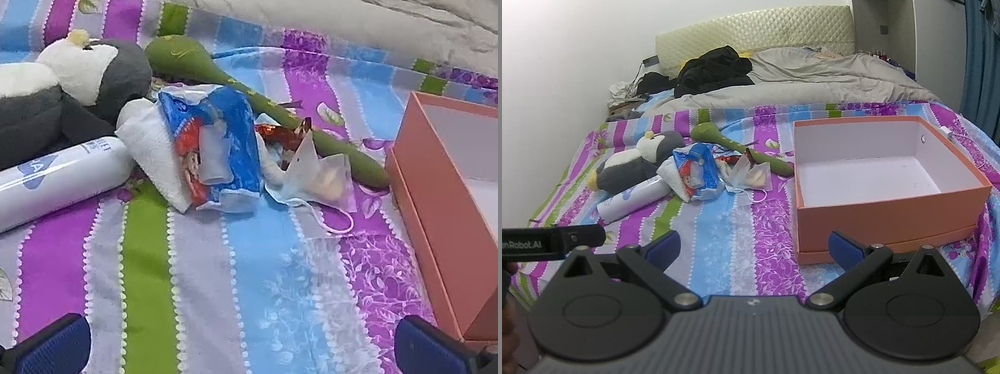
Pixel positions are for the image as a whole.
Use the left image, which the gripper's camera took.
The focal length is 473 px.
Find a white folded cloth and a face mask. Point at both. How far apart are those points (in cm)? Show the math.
White folded cloth: pixel (151, 142), depth ≈ 49.6 cm
Face mask: pixel (307, 187), depth ≈ 52.8 cm
Difference in the image plane ≈ 17.7 cm
Depth difference = 52.8 − 49.6 = 3.2 cm
Total distance = √(difference in the image plane² + depth difference²) = √(17.7² + 3.2²) = 18.0 cm
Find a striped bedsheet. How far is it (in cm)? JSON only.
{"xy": [219, 292], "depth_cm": 42.5}
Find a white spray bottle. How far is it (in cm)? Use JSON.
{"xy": [37, 189], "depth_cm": 44.6}
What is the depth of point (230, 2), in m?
0.80
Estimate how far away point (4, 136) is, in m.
0.45
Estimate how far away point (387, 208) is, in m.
0.56
